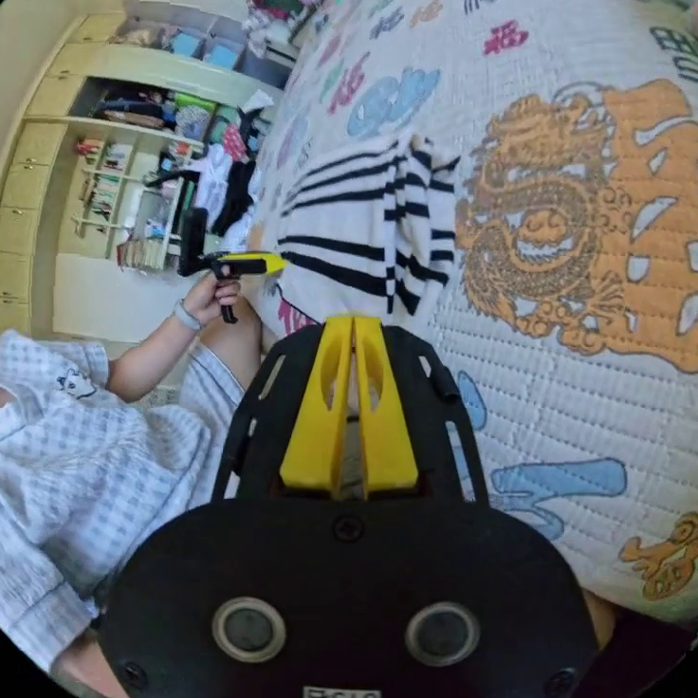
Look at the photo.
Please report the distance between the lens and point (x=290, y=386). About 8.4 centimeters from the camera.
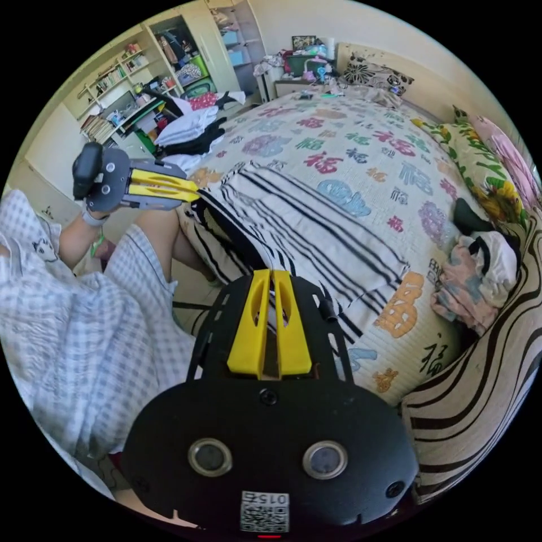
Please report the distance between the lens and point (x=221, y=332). About 7.2 centimeters from the camera.
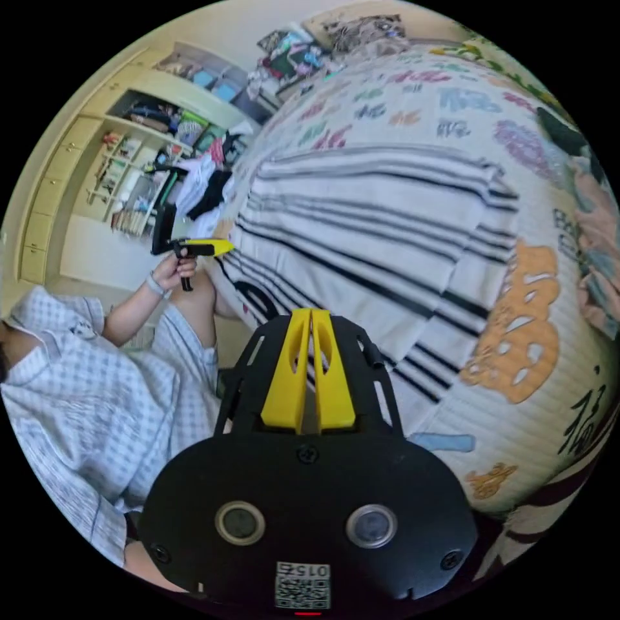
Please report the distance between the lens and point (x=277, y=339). About 9.3 centimeters from the camera.
